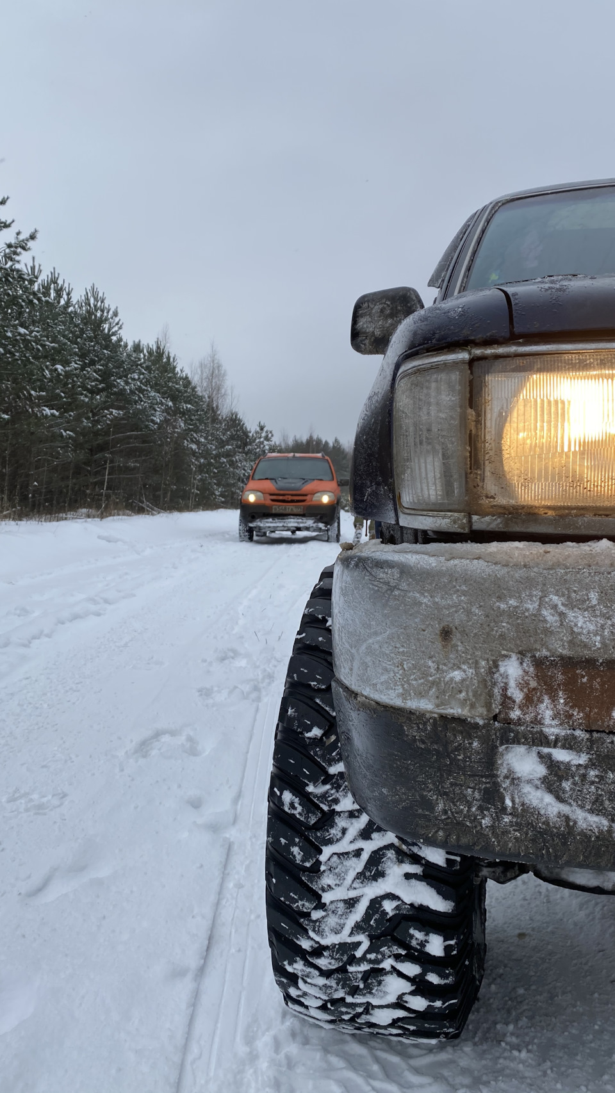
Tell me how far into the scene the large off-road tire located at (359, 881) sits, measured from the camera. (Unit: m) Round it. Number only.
1.2
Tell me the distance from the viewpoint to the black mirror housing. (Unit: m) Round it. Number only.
1.5
